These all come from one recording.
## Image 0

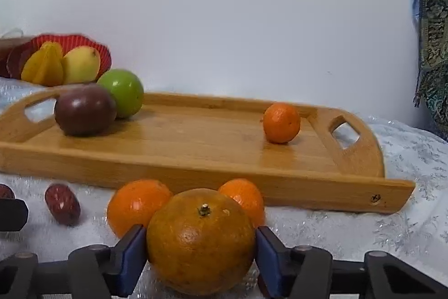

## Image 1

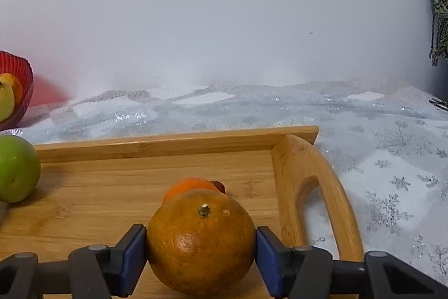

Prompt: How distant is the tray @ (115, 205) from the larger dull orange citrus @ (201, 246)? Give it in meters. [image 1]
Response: Around 0.146 meters.

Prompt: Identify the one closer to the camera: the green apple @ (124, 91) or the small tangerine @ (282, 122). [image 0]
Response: The small tangerine, I think.

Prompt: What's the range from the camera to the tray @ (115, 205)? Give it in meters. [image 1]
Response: The depth is 0.252 meters.

